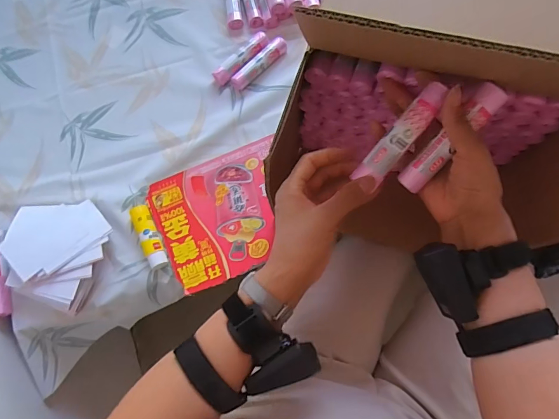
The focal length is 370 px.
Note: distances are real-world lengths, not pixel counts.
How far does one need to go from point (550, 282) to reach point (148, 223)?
3.389ft

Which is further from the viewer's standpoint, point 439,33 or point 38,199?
point 38,199

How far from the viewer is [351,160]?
0.401m

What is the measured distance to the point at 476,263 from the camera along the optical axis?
1.059 feet

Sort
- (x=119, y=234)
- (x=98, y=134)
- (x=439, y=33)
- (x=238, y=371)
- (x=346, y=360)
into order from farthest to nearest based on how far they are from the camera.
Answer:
1. (x=98, y=134)
2. (x=119, y=234)
3. (x=346, y=360)
4. (x=238, y=371)
5. (x=439, y=33)

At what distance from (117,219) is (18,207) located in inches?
6.56

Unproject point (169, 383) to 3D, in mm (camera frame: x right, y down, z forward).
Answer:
(-96, 151, 325)

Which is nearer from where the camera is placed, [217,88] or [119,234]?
[119,234]

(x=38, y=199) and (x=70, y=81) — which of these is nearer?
(x=38, y=199)

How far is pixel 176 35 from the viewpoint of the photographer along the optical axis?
722mm

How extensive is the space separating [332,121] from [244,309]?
1.022 ft

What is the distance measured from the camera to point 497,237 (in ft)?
1.119

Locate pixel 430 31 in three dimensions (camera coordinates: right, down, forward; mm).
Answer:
(104, -123, 258)

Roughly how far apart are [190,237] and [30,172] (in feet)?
1.021

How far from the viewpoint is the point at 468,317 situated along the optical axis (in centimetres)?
32.8

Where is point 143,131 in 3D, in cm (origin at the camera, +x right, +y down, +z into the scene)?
(-24.4, -13.9, 66.9)

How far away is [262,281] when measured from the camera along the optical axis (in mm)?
343

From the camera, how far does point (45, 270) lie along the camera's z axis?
0.549m

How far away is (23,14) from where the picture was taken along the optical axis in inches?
28.92

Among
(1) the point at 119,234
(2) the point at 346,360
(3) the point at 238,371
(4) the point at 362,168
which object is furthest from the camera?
(1) the point at 119,234

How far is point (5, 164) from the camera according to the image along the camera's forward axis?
0.654m

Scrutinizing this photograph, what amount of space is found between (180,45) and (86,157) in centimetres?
27.3

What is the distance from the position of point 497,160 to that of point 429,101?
0.706 feet
